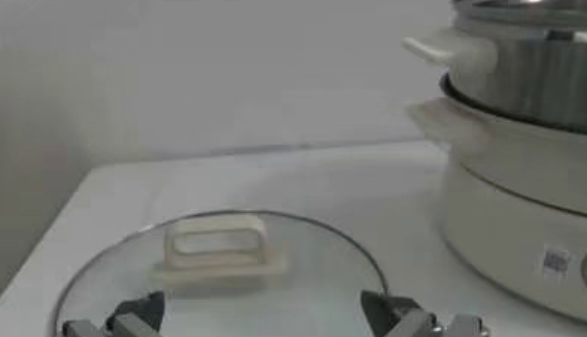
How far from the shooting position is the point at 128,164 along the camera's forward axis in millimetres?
706

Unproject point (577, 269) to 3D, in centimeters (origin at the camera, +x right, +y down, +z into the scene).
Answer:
(19.2, 6.9, 35.3)

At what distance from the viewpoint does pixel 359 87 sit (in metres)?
0.720

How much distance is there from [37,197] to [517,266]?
66.7 cm

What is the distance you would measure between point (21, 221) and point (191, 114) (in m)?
0.333

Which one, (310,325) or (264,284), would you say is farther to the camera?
(264,284)

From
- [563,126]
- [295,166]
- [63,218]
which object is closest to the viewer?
[563,126]

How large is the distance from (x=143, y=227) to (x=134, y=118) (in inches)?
8.95

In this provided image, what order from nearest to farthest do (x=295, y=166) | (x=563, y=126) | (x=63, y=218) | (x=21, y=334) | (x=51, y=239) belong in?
(x=563, y=126) → (x=21, y=334) → (x=51, y=239) → (x=63, y=218) → (x=295, y=166)

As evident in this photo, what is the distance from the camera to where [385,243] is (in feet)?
1.621

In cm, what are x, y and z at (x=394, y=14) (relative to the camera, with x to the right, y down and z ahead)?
(13.3, -20.7, 68.6)

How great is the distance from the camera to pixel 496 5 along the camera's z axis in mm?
489

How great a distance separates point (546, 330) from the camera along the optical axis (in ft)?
1.229

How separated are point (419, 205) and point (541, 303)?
0.654 feet

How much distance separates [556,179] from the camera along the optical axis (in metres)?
0.347

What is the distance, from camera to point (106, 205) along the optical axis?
585 mm

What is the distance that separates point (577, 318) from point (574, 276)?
0.036 metres

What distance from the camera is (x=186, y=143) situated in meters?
0.723

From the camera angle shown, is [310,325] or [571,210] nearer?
[571,210]

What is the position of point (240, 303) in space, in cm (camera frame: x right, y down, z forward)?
(-4.6, 11.4, 40.8)

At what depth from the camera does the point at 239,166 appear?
685 millimetres

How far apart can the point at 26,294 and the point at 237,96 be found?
393 millimetres

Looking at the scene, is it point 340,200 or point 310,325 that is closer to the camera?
point 310,325
